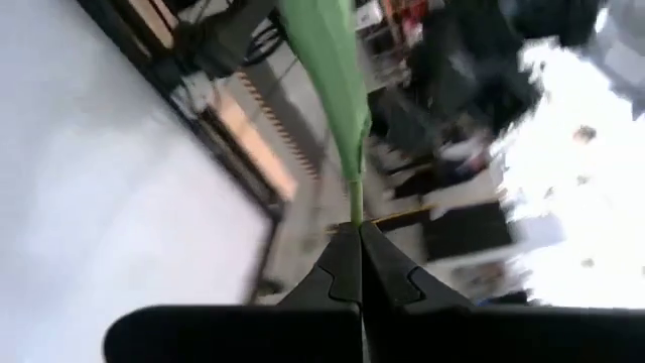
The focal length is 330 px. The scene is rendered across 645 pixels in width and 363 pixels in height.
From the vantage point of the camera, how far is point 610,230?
341.5 cm

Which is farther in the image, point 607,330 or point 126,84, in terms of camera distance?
point 126,84

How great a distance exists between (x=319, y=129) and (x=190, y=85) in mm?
3466

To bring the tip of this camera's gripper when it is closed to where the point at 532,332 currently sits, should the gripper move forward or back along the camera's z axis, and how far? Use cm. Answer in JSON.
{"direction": "back", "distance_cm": 7.5}

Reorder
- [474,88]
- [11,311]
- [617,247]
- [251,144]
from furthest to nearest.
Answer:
[617,247], [251,144], [11,311], [474,88]

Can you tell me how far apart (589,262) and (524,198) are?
3.021 ft

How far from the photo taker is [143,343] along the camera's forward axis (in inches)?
1.38

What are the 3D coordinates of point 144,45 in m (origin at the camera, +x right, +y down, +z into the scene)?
(-0.306, -0.233, 0.541)

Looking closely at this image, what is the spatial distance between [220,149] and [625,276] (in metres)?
4.29

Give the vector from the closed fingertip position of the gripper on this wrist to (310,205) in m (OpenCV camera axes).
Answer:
(-0.160, 0.181, 3.034)

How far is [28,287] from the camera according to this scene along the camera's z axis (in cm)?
32.7

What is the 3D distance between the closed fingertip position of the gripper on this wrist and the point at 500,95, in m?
0.21

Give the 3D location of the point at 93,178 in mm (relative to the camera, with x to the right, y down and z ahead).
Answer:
(-303, -7, 418)

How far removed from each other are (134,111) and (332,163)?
3.54 metres

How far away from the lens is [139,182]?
1.568 feet

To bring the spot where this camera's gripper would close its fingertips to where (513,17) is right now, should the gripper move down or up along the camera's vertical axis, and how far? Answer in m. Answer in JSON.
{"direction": "up", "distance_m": 0.137}

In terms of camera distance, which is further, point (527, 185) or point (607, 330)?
point (527, 185)

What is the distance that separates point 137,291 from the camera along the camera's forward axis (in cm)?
42.7

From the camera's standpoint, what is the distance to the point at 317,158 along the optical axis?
3655 mm

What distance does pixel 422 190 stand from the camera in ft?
16.81

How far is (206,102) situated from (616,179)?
4.39 meters

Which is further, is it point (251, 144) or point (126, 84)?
point (251, 144)

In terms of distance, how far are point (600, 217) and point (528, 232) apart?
70.2 cm

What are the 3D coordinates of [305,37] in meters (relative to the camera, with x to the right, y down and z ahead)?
(-0.006, -0.039, 0.087)

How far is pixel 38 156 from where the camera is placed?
369 millimetres

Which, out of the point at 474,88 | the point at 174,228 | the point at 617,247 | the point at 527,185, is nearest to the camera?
the point at 474,88

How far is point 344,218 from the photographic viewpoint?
3.89m
